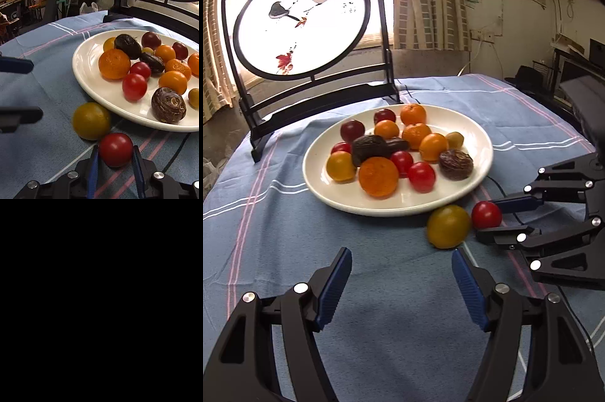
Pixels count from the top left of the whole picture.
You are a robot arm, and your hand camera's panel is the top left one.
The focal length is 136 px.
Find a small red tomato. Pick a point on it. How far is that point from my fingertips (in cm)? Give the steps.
Where the fingertips would meet: pixel (117, 152), depth ≈ 12.9 cm
Small red tomato: pixel (116, 149), depth ≈ 10.8 cm
Ahead = object depth - fingertip depth = 10.8 - 12.9 = -2.1 cm
Right of the fingertips ≈ -0.1 cm
Down from the fingertips ≈ -0.9 cm
Distance = √(ahead² + right² + down²) = √((-2.1)² + (-0.1)² + (-0.9)²) = 2.3 cm
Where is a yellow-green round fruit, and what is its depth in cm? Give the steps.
Location: (91, 120)
Edge pixels: (91, 102), (91, 140)
Size in pixels = 140 - 102 = 38 px
True size ≈ 3.6 cm
Depth = focal length · true size / size in pixels = 136 · 3.6 / 38 = 12.9 cm
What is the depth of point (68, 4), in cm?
117.3
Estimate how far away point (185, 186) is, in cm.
7.0
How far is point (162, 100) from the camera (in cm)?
13.7
